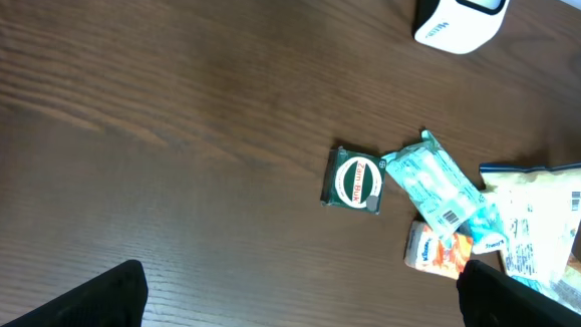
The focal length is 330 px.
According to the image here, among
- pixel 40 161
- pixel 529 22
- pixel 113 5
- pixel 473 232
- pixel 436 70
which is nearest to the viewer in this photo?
pixel 40 161

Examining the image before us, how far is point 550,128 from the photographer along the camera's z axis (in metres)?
0.47

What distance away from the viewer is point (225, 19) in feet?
1.15

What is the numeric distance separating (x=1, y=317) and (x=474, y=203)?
18.78 inches

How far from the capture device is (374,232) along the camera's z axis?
0.39 meters

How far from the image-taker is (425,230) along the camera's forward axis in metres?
0.38

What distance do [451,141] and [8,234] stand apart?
0.49m

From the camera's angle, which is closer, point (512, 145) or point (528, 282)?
point (528, 282)

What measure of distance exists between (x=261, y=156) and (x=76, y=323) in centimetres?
28.5

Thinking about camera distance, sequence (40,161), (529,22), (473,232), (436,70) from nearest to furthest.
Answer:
(40,161)
(473,232)
(436,70)
(529,22)

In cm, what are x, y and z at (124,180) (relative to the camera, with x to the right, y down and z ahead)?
(-16.0, 1.6, 31.8)

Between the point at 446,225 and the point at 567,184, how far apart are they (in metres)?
0.17

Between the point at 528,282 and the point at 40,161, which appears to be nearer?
the point at 40,161

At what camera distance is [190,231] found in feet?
1.09

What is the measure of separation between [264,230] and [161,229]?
0.10m

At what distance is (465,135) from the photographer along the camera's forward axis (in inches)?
16.90

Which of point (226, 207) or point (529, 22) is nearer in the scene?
point (226, 207)

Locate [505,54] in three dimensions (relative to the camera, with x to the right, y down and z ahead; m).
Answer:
(0.309, -0.157, 0.456)

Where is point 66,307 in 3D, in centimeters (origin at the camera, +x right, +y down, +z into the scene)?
(-4.8, 3.1, 7.1)

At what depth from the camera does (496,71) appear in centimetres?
45.0

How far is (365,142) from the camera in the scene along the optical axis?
389 mm

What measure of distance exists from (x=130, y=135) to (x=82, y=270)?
0.434 feet

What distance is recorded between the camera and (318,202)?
37.0cm
